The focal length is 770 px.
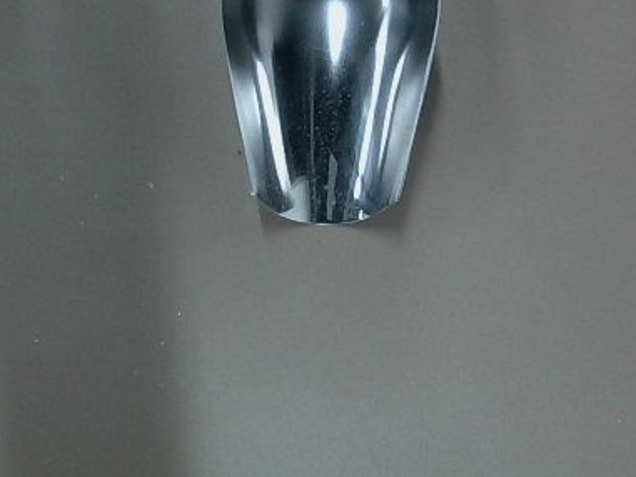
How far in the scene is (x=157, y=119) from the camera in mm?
373

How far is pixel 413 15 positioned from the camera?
0.335 meters

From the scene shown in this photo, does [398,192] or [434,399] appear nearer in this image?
[398,192]

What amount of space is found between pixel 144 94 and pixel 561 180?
207 mm

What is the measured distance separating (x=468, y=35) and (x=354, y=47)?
6.8cm

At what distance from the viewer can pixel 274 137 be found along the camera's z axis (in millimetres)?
346

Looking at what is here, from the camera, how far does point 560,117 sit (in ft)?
1.223

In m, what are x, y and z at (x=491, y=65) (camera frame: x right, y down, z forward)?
(0.084, -0.084, 0.372)

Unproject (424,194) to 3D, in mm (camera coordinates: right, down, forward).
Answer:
(52, -22, 374)

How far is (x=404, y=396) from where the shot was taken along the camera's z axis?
0.376 metres

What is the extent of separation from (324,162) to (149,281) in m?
0.104

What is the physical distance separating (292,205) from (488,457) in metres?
0.154

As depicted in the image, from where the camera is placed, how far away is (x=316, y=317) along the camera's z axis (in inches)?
14.76

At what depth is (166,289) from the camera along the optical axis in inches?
14.74

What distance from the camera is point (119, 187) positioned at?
373mm

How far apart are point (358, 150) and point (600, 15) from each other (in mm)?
139

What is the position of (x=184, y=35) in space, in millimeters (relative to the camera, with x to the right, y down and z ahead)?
(-65, -99, 372)

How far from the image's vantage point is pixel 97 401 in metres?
0.375

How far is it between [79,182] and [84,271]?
43 millimetres
